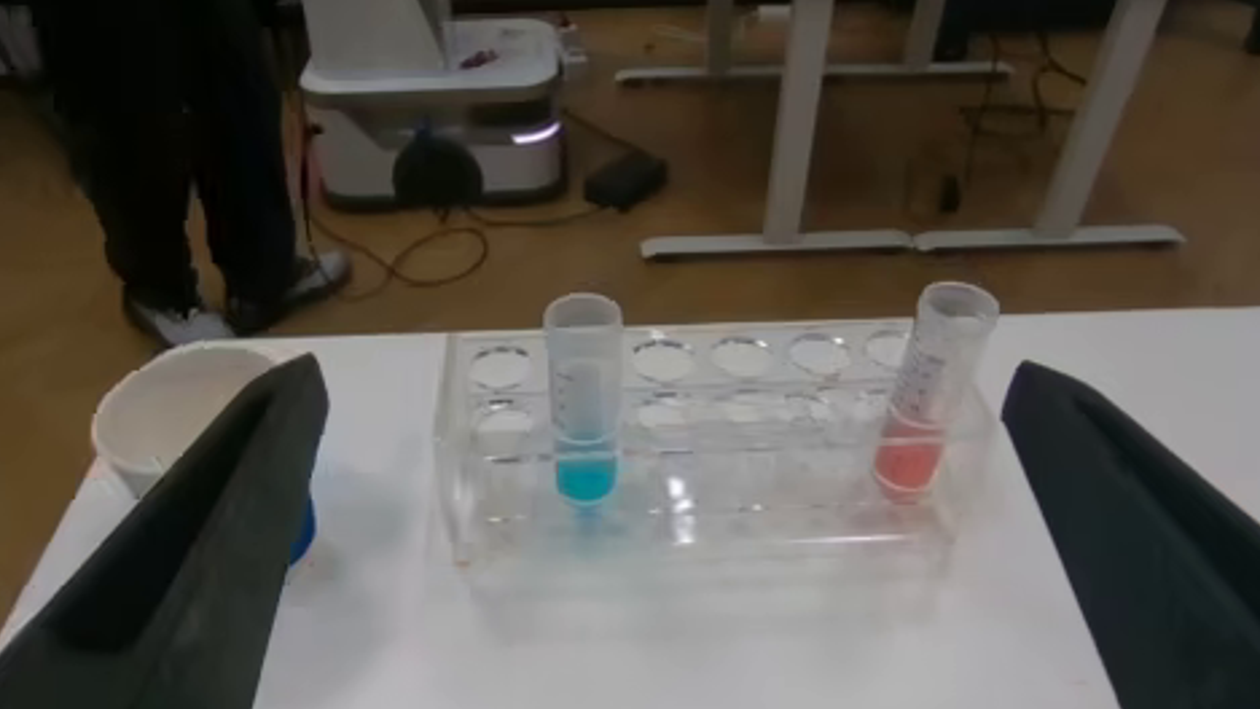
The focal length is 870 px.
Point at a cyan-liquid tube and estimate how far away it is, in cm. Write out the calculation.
Pixel: (587, 318)
Edges: (552, 398), (619, 398)
Apparent span = 619 - 552 = 67 px
Real span ~ 2.7 cm
Depth = focal length * real span / apparent span = 870 * 2.7 / 67 = 35.1 cm
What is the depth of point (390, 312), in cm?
174.3
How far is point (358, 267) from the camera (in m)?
1.86
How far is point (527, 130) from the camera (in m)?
1.94
